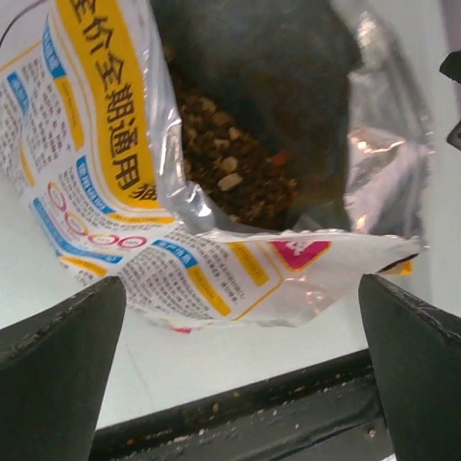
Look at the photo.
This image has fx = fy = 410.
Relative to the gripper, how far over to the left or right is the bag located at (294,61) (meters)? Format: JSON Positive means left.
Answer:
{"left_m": -0.034}
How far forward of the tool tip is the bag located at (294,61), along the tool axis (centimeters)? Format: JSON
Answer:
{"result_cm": 17.6}
